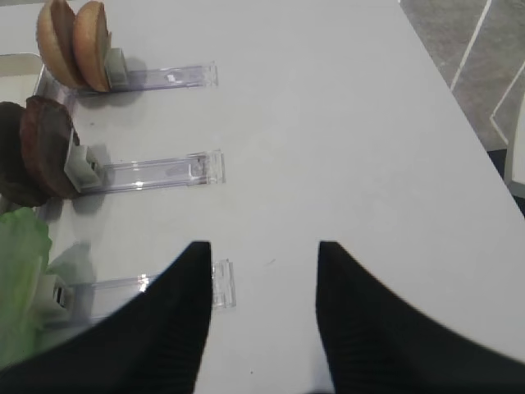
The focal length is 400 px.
With the gripper as reference, the green lettuce leaf at pixel (x=16, y=272) sits to the left.
